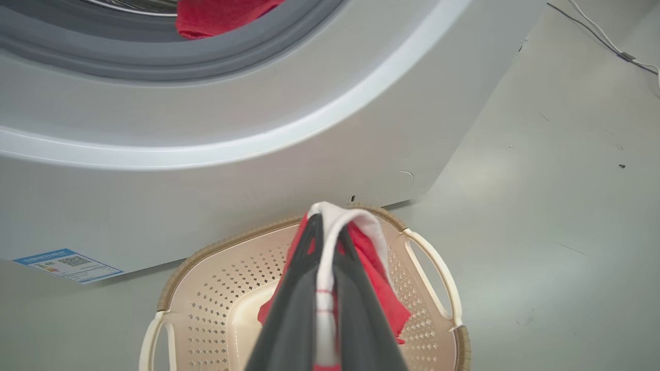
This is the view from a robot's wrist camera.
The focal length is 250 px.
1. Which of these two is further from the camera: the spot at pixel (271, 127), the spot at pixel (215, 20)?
the spot at pixel (271, 127)
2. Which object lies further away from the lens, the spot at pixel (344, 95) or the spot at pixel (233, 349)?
the spot at pixel (233, 349)
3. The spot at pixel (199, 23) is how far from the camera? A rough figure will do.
roughly 155 mm
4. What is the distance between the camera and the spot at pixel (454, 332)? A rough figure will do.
roughly 248 mm
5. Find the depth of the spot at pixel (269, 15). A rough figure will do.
roughly 165 mm
